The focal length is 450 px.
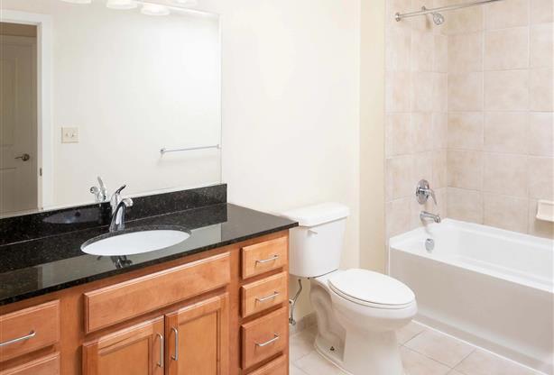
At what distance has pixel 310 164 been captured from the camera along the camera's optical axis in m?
2.70

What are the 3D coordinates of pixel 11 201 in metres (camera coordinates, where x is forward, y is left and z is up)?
(1.63, 0.97, -0.05)

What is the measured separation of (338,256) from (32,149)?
1634 mm

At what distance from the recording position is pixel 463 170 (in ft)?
11.2

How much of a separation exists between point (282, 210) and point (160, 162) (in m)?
0.81

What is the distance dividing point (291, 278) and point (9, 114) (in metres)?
1.69

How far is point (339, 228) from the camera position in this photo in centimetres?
252

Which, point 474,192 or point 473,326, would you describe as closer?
point 473,326

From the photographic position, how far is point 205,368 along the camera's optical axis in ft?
5.31

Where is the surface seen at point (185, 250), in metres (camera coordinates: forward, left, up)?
(1.51, 0.31, -0.21)

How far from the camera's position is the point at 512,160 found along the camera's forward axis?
3.11m

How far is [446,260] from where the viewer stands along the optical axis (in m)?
2.77

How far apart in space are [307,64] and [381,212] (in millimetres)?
1076

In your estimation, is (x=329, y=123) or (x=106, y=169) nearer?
(x=106, y=169)

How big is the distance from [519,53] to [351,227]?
64.3 inches

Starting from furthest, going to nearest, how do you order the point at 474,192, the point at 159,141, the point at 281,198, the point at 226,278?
the point at 474,192
the point at 281,198
the point at 159,141
the point at 226,278

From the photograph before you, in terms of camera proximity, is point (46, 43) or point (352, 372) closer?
point (46, 43)

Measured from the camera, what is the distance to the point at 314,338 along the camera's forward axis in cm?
270

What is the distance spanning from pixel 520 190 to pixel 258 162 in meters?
1.91

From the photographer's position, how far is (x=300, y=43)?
2543 millimetres

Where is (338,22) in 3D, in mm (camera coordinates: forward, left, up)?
(2752, -381, 1021)

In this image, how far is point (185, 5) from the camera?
205 cm

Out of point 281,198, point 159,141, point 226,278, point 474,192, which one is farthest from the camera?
point 474,192
